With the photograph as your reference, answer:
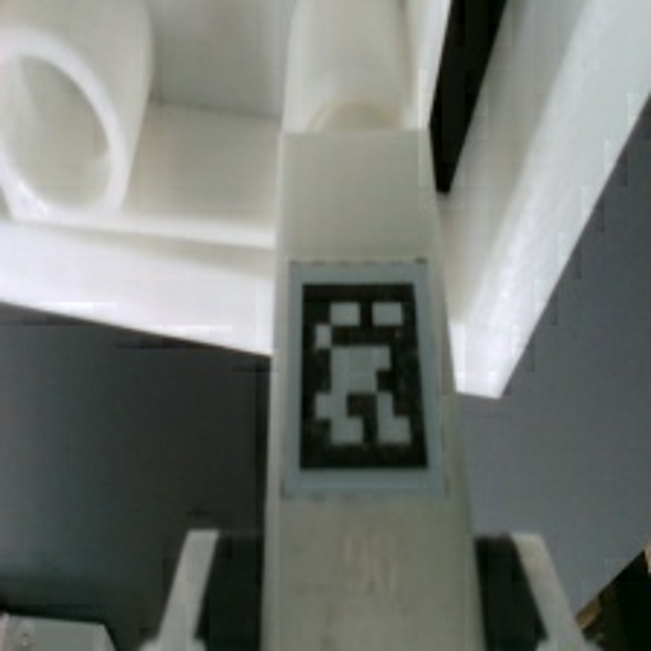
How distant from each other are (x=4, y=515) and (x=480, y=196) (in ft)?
0.93

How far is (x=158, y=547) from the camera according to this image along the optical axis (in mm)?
287

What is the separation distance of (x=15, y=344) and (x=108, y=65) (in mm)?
129

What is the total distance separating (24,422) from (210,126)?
0.16m

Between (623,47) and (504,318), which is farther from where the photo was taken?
(504,318)

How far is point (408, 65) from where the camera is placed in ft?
0.37

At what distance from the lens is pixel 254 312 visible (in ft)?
0.42

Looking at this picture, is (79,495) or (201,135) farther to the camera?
(79,495)

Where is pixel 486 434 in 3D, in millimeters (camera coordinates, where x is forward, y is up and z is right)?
(220, -31, 75)

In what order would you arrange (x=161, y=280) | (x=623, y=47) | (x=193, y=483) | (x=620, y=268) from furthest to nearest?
(x=193, y=483) → (x=620, y=268) → (x=161, y=280) → (x=623, y=47)

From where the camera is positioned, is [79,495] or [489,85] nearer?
[489,85]

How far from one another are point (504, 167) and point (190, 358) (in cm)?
13.4

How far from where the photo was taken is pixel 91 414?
21.6cm

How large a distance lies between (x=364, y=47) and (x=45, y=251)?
8.7 centimetres

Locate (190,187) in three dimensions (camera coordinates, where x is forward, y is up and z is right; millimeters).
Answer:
(121, 20, -37)

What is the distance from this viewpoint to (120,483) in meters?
0.25

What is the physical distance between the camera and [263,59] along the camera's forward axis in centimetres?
12.6

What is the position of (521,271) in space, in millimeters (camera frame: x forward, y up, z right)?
(121, 7, 50)

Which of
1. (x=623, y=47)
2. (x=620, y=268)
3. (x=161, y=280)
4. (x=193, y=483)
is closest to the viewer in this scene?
(x=623, y=47)

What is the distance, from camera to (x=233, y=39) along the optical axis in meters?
0.12

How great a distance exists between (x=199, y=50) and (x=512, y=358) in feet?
0.34

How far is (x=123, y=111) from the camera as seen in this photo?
10.3 cm

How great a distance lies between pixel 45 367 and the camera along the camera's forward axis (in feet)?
0.66
